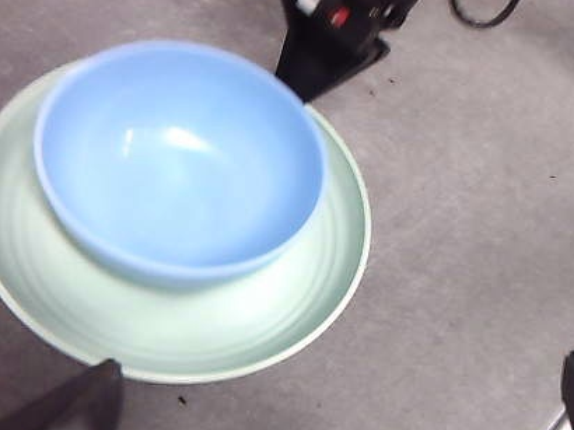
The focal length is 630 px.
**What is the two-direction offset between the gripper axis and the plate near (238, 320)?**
2 in to the left and 3 in down

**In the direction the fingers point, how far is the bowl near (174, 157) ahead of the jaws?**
8 in

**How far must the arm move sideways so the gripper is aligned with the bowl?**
3 in to the left

